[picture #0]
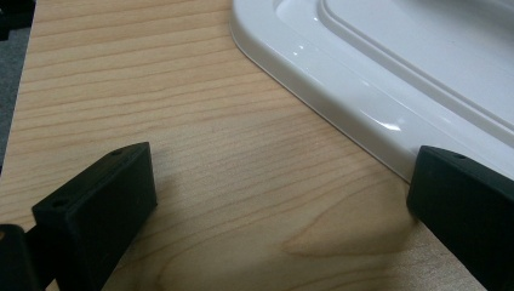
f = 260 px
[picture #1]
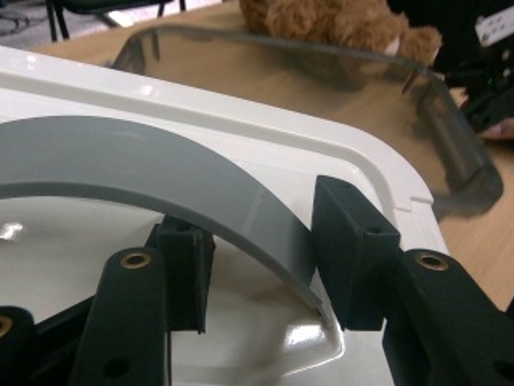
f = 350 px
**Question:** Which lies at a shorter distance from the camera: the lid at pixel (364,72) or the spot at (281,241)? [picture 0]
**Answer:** spot at (281,241)

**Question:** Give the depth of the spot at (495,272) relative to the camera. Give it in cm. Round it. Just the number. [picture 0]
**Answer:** 6

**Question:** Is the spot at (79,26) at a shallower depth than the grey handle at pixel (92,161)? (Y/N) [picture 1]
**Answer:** N.

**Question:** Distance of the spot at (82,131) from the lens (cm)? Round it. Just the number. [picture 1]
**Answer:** 8

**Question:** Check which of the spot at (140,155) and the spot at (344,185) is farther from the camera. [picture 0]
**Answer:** spot at (344,185)

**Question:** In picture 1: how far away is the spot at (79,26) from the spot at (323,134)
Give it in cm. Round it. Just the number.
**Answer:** 187

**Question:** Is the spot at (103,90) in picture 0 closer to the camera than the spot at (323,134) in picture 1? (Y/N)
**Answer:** Y.

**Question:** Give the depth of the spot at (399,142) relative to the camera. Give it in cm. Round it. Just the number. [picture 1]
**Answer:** 40

